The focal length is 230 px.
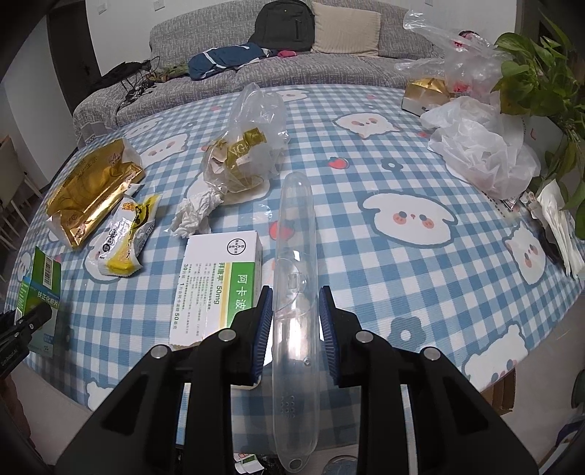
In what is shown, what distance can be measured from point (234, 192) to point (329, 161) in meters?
0.120

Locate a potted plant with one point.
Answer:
(541, 73)

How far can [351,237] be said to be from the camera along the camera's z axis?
0.644 ft

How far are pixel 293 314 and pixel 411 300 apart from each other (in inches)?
3.83

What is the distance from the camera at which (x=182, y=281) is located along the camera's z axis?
0.152 m

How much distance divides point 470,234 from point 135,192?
421 millimetres

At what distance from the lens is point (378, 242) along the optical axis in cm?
19.3

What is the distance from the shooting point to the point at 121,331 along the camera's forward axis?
145 mm

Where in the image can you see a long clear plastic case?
[294, 292]

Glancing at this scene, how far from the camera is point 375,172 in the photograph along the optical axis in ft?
0.813

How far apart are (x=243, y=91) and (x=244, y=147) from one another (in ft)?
0.242

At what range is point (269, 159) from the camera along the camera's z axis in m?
0.216

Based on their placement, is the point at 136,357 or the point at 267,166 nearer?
the point at 136,357

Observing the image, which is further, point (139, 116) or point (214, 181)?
point (139, 116)

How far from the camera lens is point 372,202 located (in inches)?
8.66

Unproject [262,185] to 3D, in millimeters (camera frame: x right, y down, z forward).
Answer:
(-39, -57, 238)

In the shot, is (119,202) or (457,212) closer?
(457,212)

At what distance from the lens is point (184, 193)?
238mm

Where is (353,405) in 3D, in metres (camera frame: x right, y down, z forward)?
(0.037, 0.113, 0.119)
